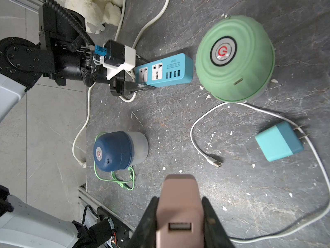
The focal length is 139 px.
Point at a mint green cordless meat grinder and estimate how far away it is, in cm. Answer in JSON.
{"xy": [234, 58], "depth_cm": 14.4}
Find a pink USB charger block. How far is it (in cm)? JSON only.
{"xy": [179, 193], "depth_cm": 7.9}
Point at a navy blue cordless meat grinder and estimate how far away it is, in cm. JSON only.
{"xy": [113, 151], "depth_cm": 31.3}
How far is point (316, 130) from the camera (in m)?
0.191
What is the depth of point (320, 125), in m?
0.189
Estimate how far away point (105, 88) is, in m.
0.521
